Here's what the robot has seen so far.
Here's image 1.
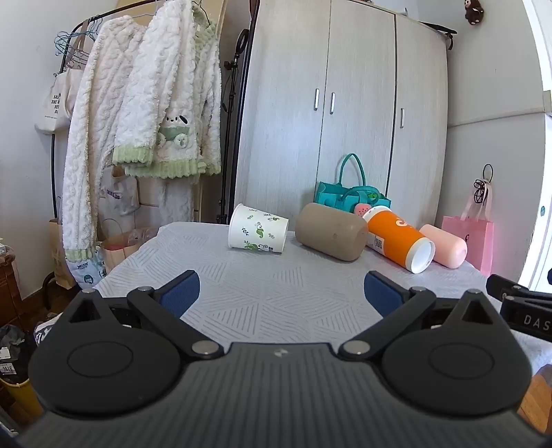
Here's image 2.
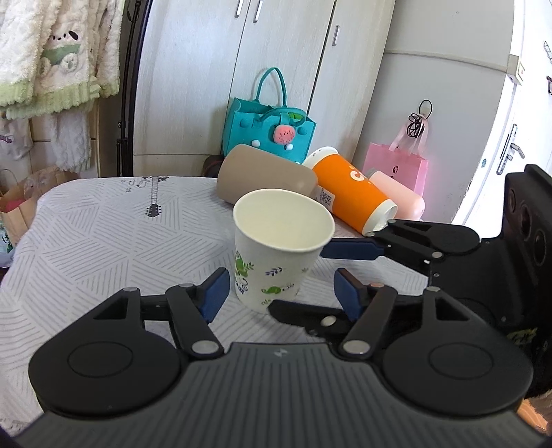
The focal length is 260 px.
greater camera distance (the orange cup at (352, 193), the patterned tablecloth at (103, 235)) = the orange cup
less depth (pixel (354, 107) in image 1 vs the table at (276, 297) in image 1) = the table at (276, 297) in image 1
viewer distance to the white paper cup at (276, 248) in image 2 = 14.2 cm
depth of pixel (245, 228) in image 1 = 35.9 cm
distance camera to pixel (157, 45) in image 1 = 54.4 cm
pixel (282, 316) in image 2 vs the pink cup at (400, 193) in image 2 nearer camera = pixel (282, 316) in image 2
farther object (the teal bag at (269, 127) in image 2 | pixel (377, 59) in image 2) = pixel (377, 59) in image 2
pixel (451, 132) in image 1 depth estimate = 110.3 cm
